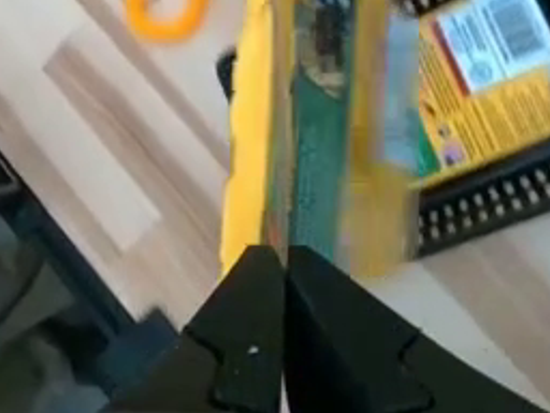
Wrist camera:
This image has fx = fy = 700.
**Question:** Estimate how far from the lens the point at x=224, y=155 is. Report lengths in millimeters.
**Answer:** 363 millimeters

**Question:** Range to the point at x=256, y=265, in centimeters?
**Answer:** 9.6 centimeters

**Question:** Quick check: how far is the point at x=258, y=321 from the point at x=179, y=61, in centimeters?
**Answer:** 30.2 centimeters

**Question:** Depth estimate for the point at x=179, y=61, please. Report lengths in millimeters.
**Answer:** 363 millimeters

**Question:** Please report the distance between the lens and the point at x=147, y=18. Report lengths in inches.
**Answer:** 14.3 inches

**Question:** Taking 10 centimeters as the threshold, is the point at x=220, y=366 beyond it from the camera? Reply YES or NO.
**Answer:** NO

